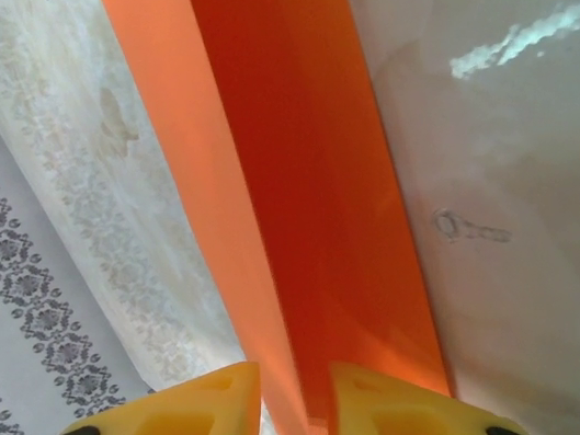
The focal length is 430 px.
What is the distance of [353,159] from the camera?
79 mm

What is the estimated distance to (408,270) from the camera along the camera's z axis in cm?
8.3

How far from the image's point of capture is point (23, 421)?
60.5cm

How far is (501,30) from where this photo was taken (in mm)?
53

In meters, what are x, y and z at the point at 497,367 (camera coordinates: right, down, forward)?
(0.039, 0.028, 0.080)

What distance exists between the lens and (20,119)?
386mm

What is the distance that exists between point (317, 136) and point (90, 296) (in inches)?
26.26

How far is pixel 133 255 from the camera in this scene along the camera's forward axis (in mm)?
282

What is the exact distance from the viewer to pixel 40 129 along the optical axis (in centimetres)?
33.2

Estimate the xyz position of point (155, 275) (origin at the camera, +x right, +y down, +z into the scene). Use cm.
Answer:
(-8.2, 3.5, 26.2)

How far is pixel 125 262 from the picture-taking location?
0.31 meters

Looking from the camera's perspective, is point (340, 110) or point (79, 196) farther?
point (79, 196)

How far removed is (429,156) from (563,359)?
0.04m

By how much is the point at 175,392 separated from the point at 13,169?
669 millimetres

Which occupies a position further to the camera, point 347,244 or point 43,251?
point 43,251

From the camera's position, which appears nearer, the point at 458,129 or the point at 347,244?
the point at 458,129
